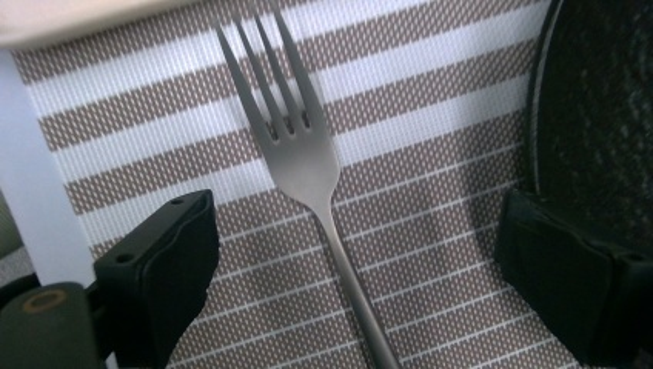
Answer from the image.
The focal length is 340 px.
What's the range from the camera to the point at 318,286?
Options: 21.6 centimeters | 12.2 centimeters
12.2 centimeters
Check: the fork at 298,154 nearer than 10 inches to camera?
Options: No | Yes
Yes
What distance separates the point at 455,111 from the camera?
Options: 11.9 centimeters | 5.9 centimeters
11.9 centimeters
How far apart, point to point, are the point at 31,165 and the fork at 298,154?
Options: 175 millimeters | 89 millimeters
89 millimeters
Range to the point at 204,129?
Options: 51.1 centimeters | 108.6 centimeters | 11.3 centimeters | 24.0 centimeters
11.3 centimeters
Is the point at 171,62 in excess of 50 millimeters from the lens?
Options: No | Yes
Yes
